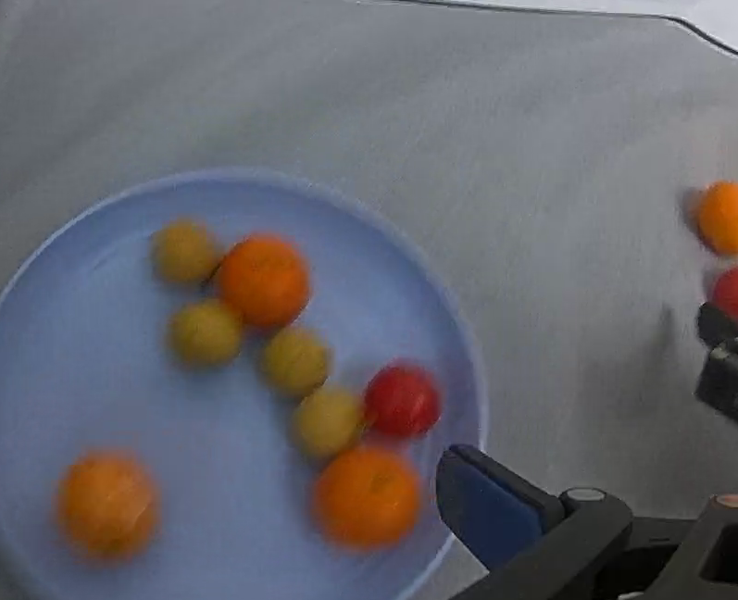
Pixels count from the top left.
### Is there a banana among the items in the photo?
No, there isn't

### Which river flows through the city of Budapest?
The Danube

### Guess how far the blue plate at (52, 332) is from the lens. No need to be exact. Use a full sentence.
The estimated depth of the blue plate at (52, 332) from the camera is 0.26 m.

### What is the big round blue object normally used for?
It is normally used for holding or serving food.

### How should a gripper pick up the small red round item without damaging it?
Gently, with a light squeeze

